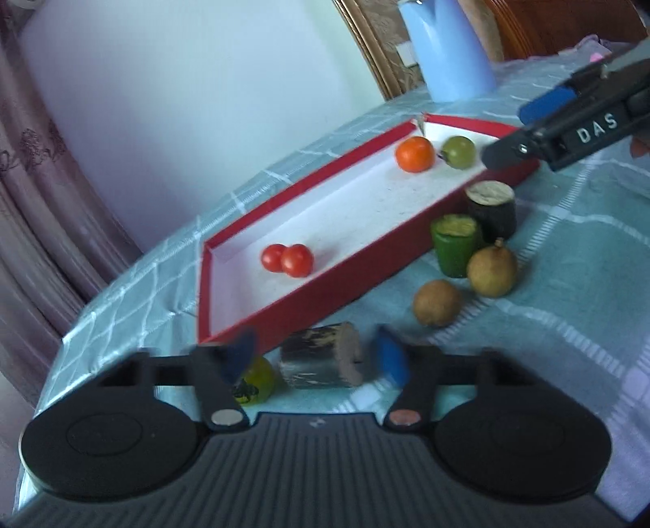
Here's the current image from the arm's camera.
The dark cut cylinder at <317, 358> is approximately 0.042 metres in width.
Between the green tomato at <459, 151> and the light blue kettle at <452, 59>, the distance is 0.336 metres.
The camera sees the green tomato at <459, 151> at a depth of 0.249 metres.
Measured point to point, the shallow red-rimmed box at <364, 215> and the dark cut cylinder at <317, 358> are 0.173 metres apart.
